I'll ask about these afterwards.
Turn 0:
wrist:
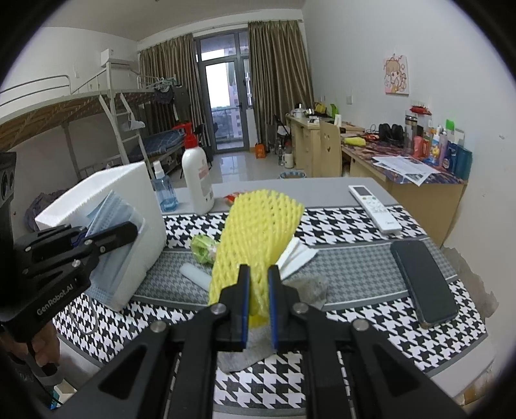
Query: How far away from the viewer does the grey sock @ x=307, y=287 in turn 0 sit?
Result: approx. 22.0 cm
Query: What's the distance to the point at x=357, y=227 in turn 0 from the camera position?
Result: approx. 34.1 cm
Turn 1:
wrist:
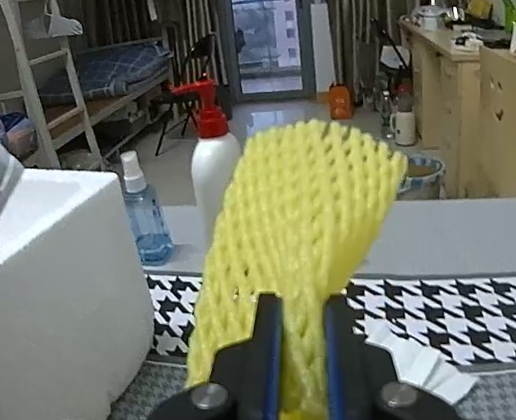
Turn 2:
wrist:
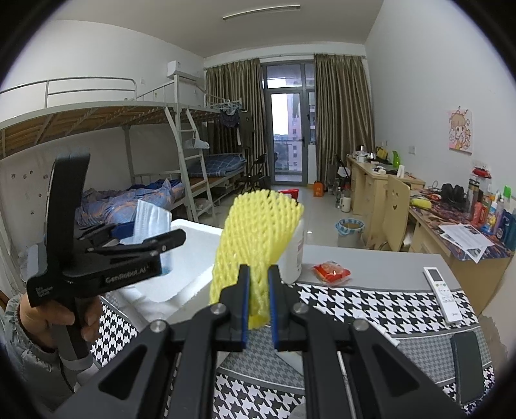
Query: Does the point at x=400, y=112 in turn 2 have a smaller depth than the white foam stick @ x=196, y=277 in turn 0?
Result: no
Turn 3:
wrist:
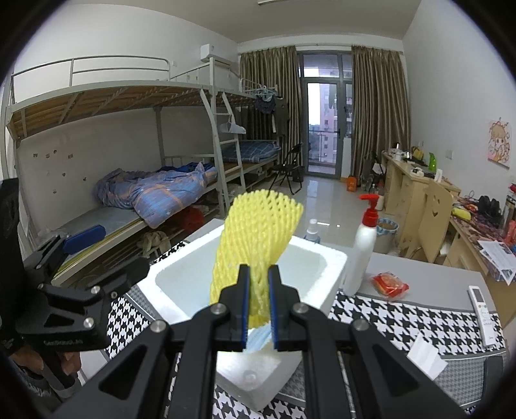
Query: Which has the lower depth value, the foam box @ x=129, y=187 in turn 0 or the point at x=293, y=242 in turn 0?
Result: the foam box @ x=129, y=187 in turn 0
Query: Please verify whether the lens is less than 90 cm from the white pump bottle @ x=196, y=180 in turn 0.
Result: yes
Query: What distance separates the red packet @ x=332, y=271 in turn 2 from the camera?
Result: approx. 39.9 cm
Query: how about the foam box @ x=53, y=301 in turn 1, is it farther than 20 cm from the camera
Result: yes
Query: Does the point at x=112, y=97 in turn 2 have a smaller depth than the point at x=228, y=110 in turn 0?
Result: yes
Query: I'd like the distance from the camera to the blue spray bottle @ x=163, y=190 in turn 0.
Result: approx. 43.8 cm
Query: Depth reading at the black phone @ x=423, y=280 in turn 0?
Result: approx. 20.0 cm
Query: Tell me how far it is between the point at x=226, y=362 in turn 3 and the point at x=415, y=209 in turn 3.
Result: approx. 185.4 cm
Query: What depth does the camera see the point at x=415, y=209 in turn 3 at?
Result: approx. 132.6 cm
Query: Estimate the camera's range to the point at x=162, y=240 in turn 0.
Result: approx. 34.0 cm
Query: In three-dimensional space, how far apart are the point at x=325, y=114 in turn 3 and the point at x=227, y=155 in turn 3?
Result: approx. 205.0 cm
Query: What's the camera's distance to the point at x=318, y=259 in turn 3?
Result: approx. 21.9 cm
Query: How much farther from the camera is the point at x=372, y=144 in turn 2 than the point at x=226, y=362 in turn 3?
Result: 292.4 cm
